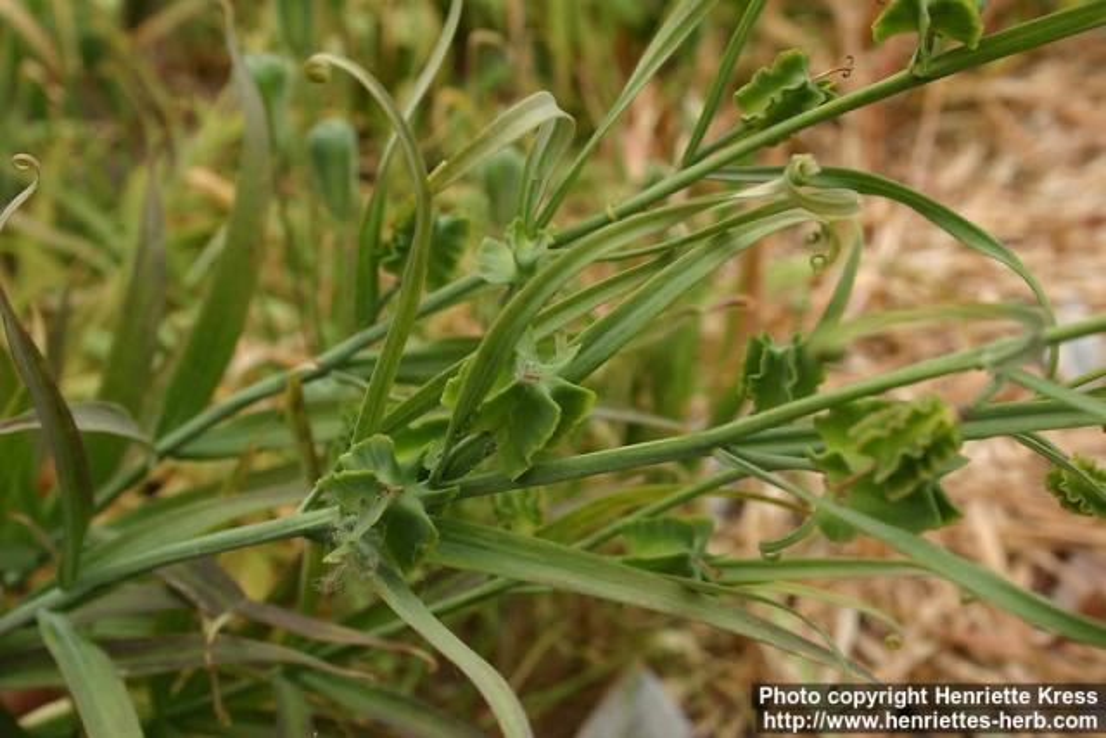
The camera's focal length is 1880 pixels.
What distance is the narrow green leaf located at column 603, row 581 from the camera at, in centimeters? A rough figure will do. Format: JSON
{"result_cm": 39}
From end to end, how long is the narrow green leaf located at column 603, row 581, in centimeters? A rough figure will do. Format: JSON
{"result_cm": 9}
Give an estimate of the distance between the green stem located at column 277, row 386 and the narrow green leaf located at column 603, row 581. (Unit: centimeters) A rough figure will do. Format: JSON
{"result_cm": 11}
